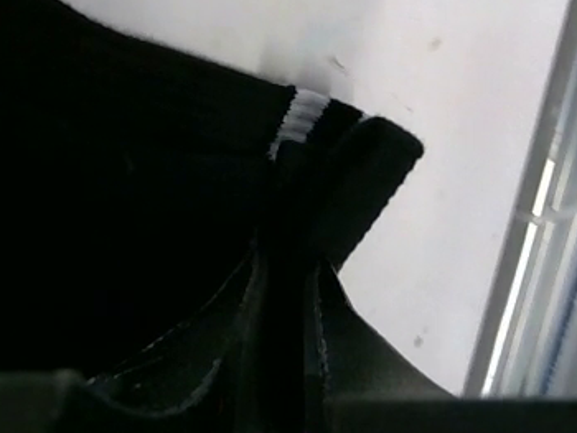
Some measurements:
Q: Compute the depth of the spot at (x=470, y=339) in camera coordinates. No need to be exact. Answer in a sentence.
A: The distance from the camera to the spot at (x=470, y=339) comes out to 0.26 meters.
Q: Compute the depth of the spot at (x=89, y=71) in camera coordinates. No need to be exact. Answer in a sentence.
A: The distance from the camera to the spot at (x=89, y=71) comes out to 0.11 meters.
Q: Compute the depth of the spot at (x=409, y=104) in camera coordinates. No need to be exact. Answer in a sentence.
A: The distance from the camera to the spot at (x=409, y=104) comes out to 0.18 meters.
